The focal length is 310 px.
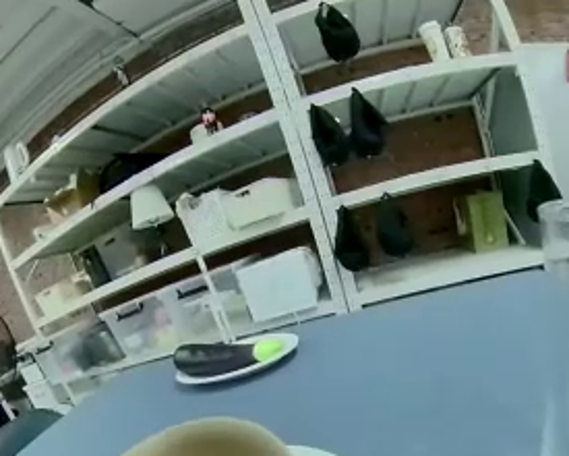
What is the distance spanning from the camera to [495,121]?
1507 millimetres

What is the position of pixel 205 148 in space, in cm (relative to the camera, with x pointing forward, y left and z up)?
(141.2, 33.5, 35.3)

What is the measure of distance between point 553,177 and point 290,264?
44.91 inches

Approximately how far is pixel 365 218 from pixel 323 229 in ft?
1.977

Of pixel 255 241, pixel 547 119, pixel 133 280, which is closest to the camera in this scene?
pixel 547 119

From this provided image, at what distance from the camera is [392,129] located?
1832mm

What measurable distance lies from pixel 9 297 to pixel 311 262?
3.041m

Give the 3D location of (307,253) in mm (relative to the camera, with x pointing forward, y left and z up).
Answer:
(1314, -94, -104)

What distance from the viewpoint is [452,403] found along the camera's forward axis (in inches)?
6.78

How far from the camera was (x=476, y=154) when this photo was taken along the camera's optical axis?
5.645 feet

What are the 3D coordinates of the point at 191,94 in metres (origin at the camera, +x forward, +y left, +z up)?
(1.739, 0.490, 0.738)

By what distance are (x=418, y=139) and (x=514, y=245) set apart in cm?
78.9

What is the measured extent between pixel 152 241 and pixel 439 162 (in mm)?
1643

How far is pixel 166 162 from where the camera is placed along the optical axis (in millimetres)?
1450

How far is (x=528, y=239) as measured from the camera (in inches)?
53.49

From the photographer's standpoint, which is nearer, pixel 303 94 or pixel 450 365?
pixel 450 365

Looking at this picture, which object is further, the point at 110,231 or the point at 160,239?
the point at 110,231

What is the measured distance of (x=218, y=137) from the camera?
4.576ft

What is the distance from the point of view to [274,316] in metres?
1.291

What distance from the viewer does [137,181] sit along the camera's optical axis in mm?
1484

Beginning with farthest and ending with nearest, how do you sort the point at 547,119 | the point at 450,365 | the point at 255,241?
1. the point at 255,241
2. the point at 547,119
3. the point at 450,365

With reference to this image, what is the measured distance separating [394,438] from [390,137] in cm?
187.9

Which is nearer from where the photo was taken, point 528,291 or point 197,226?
point 528,291
